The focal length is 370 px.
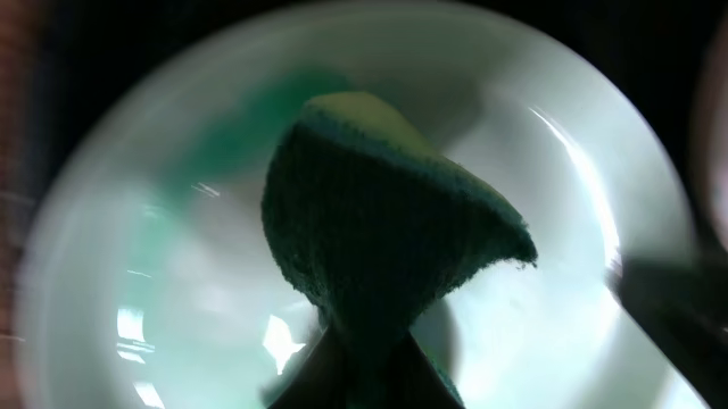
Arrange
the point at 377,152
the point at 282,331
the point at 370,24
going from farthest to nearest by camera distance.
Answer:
1. the point at 282,331
2. the point at 370,24
3. the point at 377,152

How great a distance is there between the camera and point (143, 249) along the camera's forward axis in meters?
0.11

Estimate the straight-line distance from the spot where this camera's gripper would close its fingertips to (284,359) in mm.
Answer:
41

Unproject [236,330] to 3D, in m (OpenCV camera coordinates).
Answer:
(-0.043, 0.041, 0.120)

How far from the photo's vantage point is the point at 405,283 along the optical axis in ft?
0.25

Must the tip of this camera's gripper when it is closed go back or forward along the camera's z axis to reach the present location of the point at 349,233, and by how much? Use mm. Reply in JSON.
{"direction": "back", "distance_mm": 18}

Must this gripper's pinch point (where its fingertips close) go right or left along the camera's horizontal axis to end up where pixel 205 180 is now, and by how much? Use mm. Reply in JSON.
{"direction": "left", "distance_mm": 46}

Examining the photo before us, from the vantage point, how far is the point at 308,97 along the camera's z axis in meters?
0.10

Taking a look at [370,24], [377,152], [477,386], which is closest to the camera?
[377,152]

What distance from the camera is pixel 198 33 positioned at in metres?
0.10

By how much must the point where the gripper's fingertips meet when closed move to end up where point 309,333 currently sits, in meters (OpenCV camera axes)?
(-0.017, 0.008, 0.024)

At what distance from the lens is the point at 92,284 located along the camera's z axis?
0.364ft

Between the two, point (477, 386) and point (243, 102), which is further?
point (477, 386)

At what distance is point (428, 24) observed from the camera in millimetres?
100

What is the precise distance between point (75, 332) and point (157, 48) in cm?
9.0

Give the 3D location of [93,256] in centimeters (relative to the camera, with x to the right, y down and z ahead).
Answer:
(-8.1, 1.5, 10.9)

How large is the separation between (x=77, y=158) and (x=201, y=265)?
44mm

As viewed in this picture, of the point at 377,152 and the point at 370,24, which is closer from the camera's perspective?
the point at 377,152

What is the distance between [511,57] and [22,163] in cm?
13.8

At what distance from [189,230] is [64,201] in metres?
0.03

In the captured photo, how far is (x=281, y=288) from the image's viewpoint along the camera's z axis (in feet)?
0.38

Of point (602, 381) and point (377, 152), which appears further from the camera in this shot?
point (602, 381)

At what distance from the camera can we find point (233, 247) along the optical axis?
0.372 feet

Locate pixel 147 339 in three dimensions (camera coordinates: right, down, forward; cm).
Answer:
(-7.0, 4.3, 11.7)

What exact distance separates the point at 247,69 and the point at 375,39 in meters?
0.04

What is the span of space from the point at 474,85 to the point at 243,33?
0.07 meters

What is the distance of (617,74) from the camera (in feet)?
0.39
